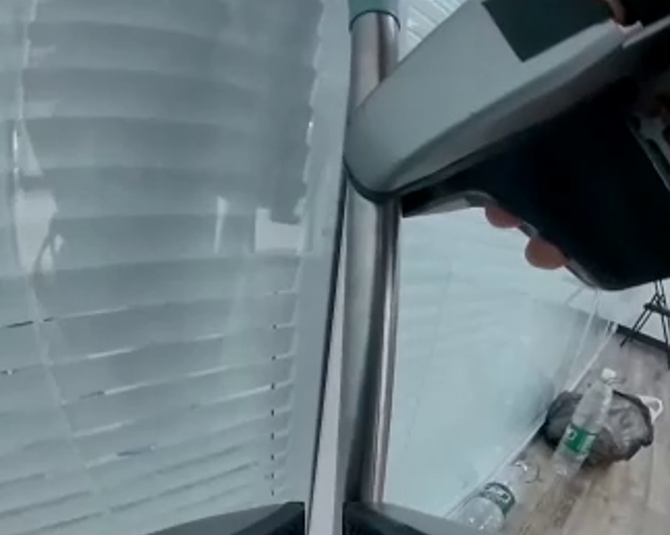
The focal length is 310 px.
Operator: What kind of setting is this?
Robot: Indoors, by glass panels with blinds
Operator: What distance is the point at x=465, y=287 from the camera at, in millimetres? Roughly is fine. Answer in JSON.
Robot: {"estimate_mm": 365}
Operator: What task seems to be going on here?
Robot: Someone seems to be using a hand-held gripper to reach for or grasp an upright metal bar, perhaps a door handle.
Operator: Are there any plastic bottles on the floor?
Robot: Yes, there are clear plastic bottles on the floor at the lower right.
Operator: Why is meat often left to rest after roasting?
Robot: Resting lets the juices settle back through the meat, so less runs out when it is cut.
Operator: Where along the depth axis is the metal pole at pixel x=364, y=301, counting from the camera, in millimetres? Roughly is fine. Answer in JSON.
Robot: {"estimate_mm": 111}
